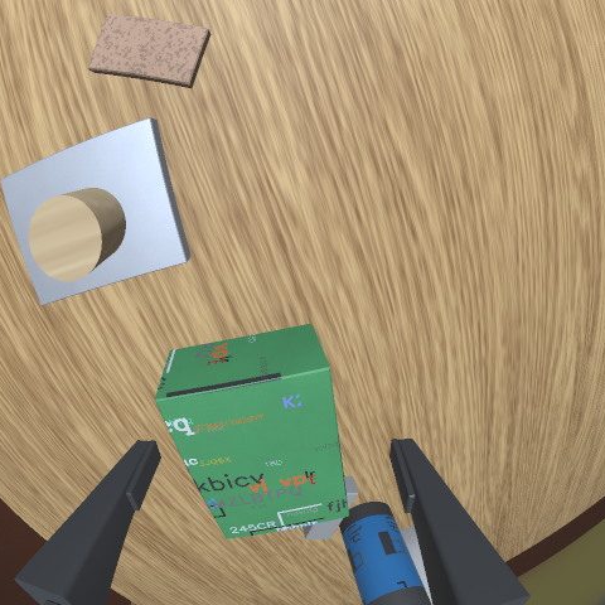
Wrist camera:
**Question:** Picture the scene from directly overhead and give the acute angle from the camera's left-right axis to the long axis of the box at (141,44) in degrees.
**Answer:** 17 deg

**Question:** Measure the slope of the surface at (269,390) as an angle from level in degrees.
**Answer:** 0 deg

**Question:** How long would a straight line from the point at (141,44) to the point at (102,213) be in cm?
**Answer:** 8 centimetres

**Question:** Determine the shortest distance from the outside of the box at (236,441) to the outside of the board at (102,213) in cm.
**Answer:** 5 centimetres

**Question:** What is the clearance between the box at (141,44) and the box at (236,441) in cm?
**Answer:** 13 centimetres

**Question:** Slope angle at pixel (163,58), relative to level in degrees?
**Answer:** 0 deg

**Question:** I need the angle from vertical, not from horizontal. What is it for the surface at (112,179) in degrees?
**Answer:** 90 deg

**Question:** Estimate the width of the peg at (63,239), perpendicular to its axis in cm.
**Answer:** 3 centimetres

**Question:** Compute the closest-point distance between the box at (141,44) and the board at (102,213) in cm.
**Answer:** 2 centimetres

